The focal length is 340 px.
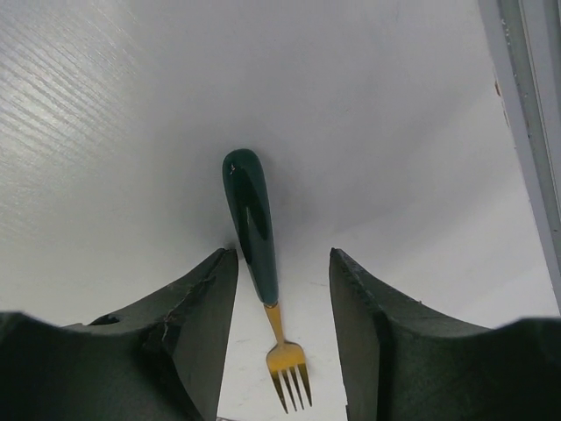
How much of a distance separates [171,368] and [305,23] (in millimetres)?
102

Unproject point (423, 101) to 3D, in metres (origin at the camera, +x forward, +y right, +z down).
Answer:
(0.134, 0.056, -0.044)

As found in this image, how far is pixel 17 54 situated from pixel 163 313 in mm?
80

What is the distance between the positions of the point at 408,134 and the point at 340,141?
0.099 feet

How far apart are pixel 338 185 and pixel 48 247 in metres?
0.117

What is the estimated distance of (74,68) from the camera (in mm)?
97

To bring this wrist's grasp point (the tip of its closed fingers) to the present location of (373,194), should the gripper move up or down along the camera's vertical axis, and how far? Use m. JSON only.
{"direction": "up", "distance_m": 0.027}

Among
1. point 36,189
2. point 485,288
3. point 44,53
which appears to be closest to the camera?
point 44,53

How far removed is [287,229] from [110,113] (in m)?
0.083

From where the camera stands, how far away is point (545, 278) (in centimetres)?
25.4

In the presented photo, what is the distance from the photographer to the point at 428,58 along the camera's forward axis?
124mm

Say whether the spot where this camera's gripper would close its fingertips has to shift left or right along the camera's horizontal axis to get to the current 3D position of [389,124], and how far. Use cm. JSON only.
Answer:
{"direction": "right", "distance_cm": 4.3}

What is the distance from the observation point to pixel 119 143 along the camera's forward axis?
113 millimetres

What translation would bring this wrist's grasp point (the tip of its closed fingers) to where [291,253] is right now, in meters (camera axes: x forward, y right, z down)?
(0.015, 0.005, 0.001)

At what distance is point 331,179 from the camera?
5.68 inches

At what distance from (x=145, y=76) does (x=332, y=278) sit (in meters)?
0.098

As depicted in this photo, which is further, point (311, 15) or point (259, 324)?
point (259, 324)

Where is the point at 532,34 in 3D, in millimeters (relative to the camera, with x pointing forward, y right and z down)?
(131, 96, -69)

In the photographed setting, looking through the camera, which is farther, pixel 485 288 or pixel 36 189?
pixel 485 288

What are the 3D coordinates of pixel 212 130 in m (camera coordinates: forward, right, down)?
(0.119, -0.024, -0.029)

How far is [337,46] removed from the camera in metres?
0.113

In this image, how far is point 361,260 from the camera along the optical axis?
18.2 cm

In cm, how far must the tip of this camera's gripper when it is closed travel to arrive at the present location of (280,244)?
1.0

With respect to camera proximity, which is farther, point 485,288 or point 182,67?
point 485,288

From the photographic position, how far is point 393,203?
163 millimetres

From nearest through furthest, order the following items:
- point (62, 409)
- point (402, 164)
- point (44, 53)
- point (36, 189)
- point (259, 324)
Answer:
point (62, 409) → point (44, 53) → point (36, 189) → point (402, 164) → point (259, 324)

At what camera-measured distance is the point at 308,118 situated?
125 millimetres
